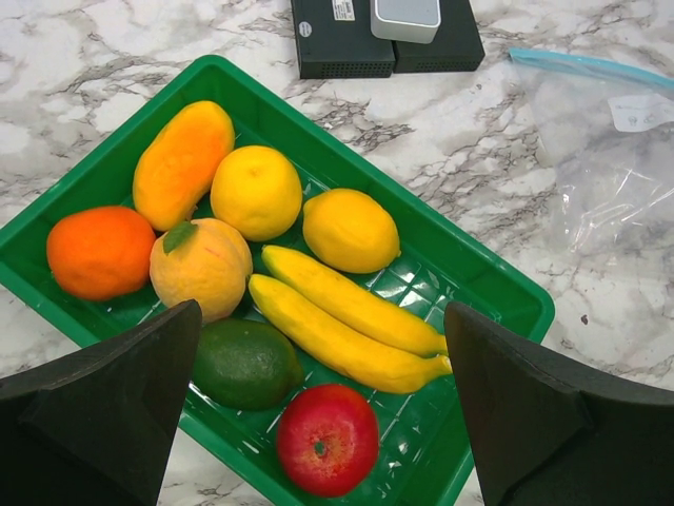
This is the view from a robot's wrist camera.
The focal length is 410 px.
Depth-wise, the spot at (45, 486) or the spot at (421, 470): which comes first? Answer: spot at (45, 486)
Compute the depth of the spot at (646, 269) in camera coordinates. (Unit: centimetres) Number only. Answer: 42.7
What's the depth to the spot at (422, 364) (centimetres)? Number only. Answer: 30.4
Could you estimate how far the spot at (295, 291) is from the camera (centimetres)? Number only. Answer: 33.1
Which is the closer of the two, the spot at (359, 323) or the spot at (657, 93)? Answer: spot at (359, 323)
Judging from the image, how far is the spot at (646, 269) from the spot at (295, 291) (centimetres)? Number only. Answer: 36.9
